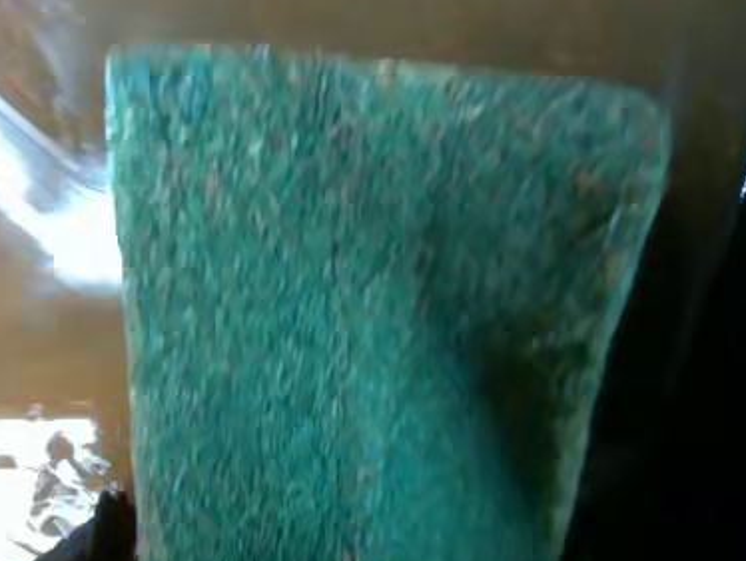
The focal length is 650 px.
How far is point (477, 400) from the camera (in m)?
0.071
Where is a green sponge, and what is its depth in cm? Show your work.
Position in the image: (362, 348)
Edges: (130, 355), (607, 355)
Apparent size = 607 - 130 = 477 px
True size ≈ 5.2 cm
Depth = focal length * true size / apparent size = 650 * 5.2 / 477 = 7.1 cm
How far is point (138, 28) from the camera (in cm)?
8.1
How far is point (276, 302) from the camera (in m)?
0.069
